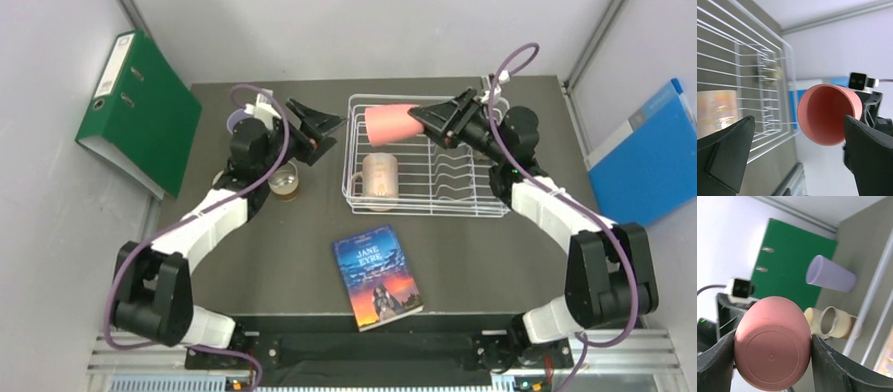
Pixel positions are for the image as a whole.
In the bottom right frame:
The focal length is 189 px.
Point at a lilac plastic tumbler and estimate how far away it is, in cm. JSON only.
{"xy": [831, 273], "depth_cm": 52.0}
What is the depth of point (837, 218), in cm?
74.9
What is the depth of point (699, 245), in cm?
74.4
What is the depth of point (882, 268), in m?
0.306
